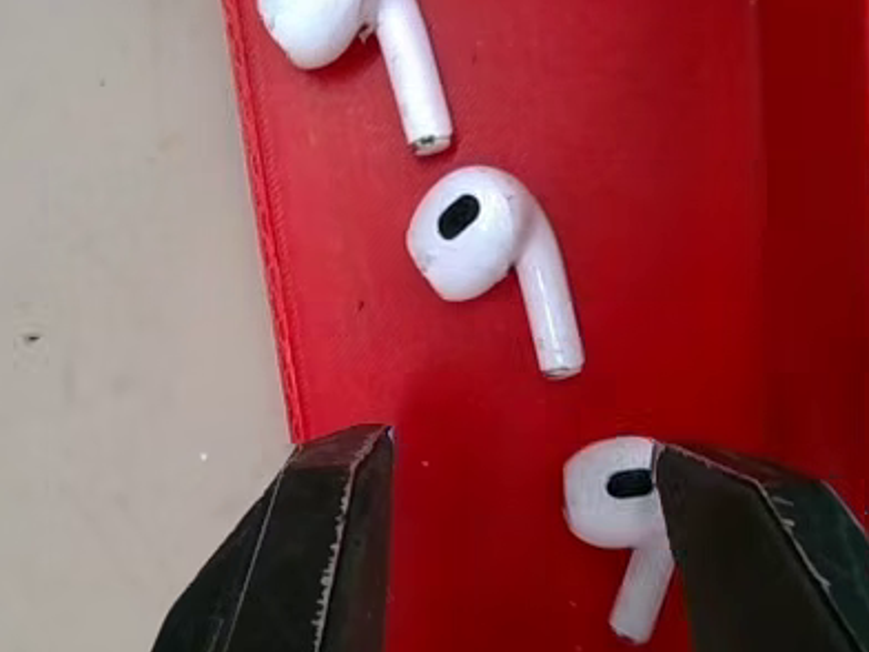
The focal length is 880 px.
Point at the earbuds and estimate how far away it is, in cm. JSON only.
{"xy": [619, 520], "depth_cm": 12.7}
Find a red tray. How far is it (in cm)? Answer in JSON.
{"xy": [741, 209], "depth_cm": 13.1}
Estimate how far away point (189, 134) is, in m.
0.128
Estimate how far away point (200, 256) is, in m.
0.131
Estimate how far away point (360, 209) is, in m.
0.128
